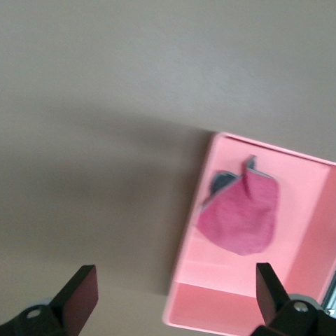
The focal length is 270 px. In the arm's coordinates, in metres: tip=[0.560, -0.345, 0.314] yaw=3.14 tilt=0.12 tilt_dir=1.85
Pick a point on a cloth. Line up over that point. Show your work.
Cloth: pixel (242, 214)
Where the gripper would land: (181, 161)
Error right in the picture ≈ 0.103 m
Error up in the picture ≈ -0.088 m
Picture right, in the arm's axes = (cos(yaw), sin(yaw)) = (cos(3.14), sin(3.14)) = (-1.000, 0.002)
Picture up, in the arm's axes = (-sin(yaw), cos(yaw)) = (-0.002, -1.000)
Move = error right × picture right + error up × picture up = 0.103 × (-1.000, 0.002) + (-0.088) × (-0.002, -1.000) = (-0.103, 0.088) m
New position = tip + move = (0.560, -0.345) + (-0.103, 0.088) = (0.457, -0.257) m
Distance to move = √((-0.103)² + 0.088²) = 0.135 m
Lined up before the move (within 0.02 m)? 0.135 ≥ 0.02, so no
